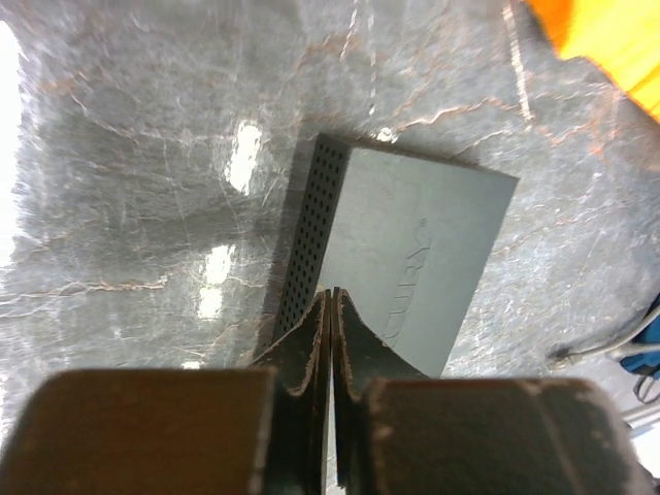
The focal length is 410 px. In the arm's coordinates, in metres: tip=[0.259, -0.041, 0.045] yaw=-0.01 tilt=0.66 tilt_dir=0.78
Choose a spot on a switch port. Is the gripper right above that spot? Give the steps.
Switch port: at (310, 229)
Going straight down, the gripper lands at: (310, 279)
Error right in the image ~ 0.004 m
Error up in the image ~ 0.018 m
Image right, in the arm's axes = (cos(yaw), sin(yaw)) = (cos(-0.01), sin(-0.01)) = (1.000, -0.010)
Image up, in the arm's axes = (-sin(yaw), cos(yaw)) = (0.010, 1.000)
Move = error right * image right + error up * image up = 0.004 * (1.000, -0.010) + 0.018 * (0.010, 1.000) = (0.004, 0.018) m
Target = tip + move = (0.259, -0.041) + (0.004, 0.018) = (0.263, -0.023) m
Distance to move = sqrt(0.004**2 + 0.018**2) = 0.018 m
Lined up (within 0.02 m)? 0.018 < 0.02, so yes
